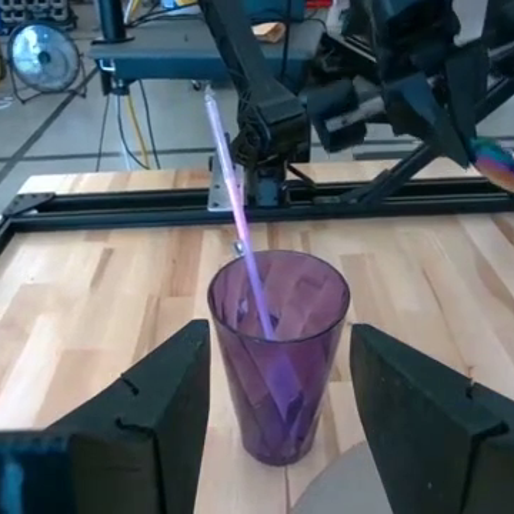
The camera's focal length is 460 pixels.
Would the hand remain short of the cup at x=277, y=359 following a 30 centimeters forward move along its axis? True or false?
False
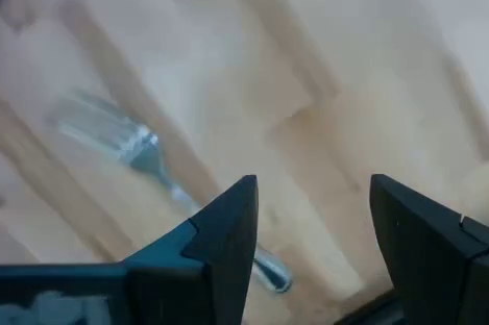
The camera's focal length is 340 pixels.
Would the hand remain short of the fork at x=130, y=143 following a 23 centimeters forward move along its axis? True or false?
False
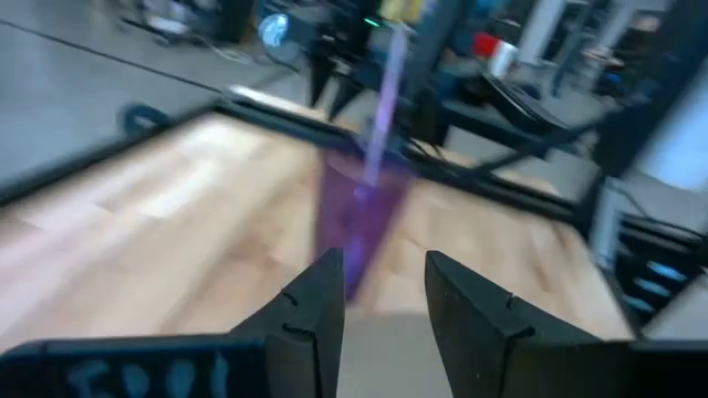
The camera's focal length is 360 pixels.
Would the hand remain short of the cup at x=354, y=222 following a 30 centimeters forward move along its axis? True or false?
False
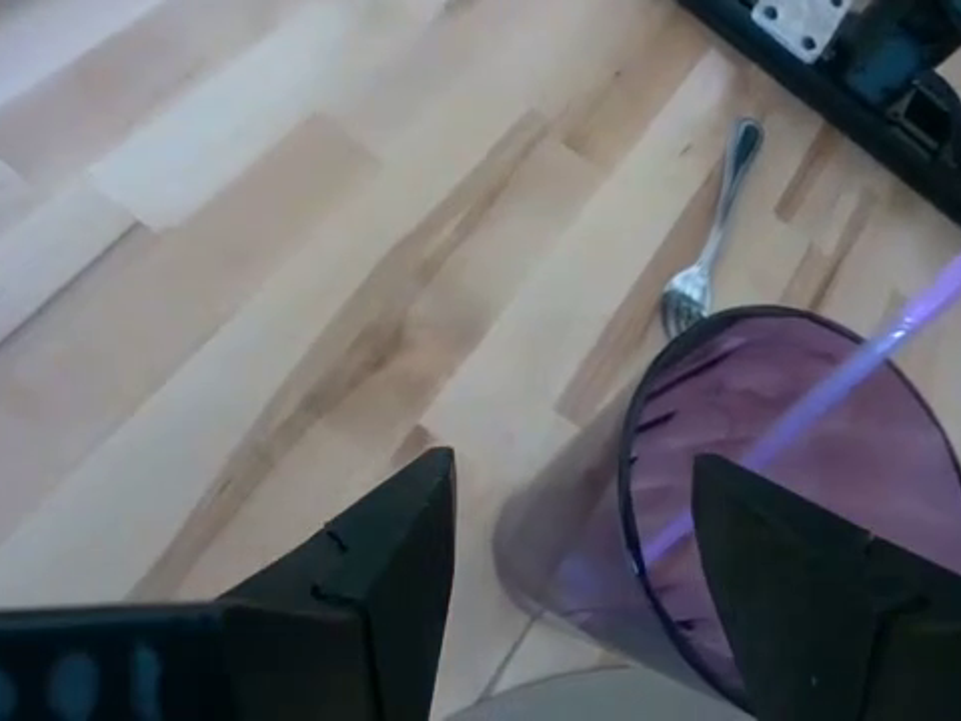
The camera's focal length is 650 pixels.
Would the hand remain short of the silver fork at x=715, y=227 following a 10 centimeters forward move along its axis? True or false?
True
